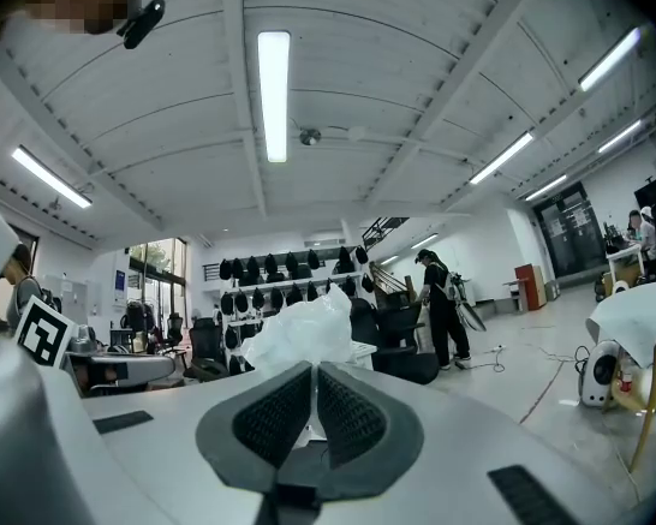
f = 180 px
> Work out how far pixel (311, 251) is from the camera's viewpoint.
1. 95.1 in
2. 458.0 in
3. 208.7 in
1.
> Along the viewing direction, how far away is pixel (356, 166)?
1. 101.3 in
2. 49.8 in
1.
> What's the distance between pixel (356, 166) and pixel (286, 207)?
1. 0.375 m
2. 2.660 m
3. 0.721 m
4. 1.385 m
4.
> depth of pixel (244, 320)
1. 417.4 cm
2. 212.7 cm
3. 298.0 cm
2.
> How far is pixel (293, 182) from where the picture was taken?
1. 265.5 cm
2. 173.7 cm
1.
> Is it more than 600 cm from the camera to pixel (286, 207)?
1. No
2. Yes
1.
